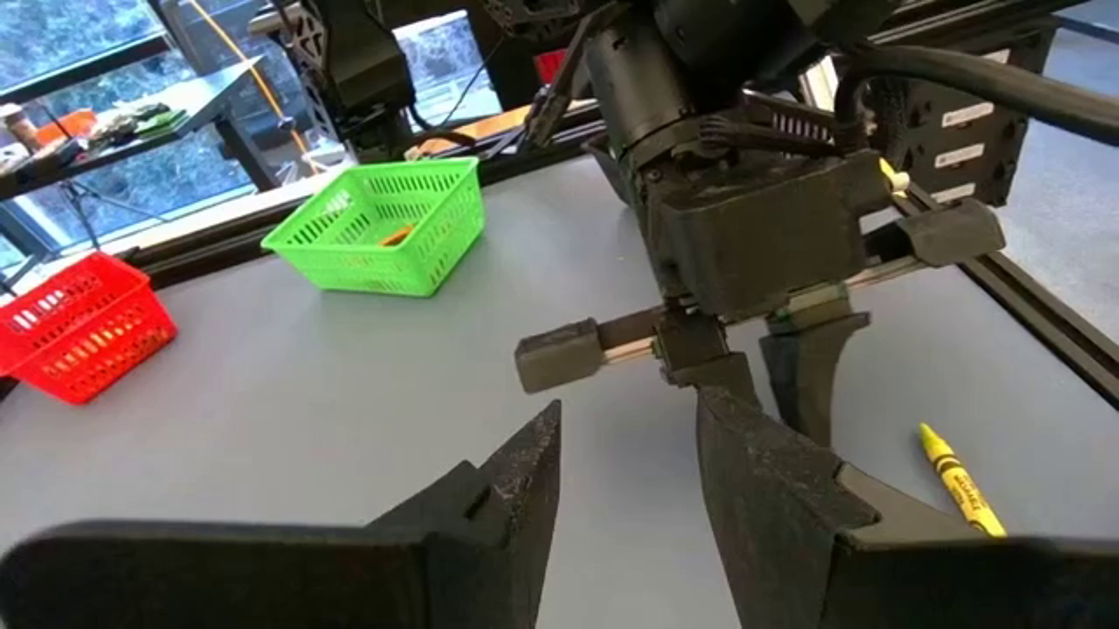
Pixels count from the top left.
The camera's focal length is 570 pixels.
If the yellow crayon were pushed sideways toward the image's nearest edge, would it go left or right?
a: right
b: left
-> a
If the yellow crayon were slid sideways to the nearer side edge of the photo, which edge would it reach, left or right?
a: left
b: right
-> b
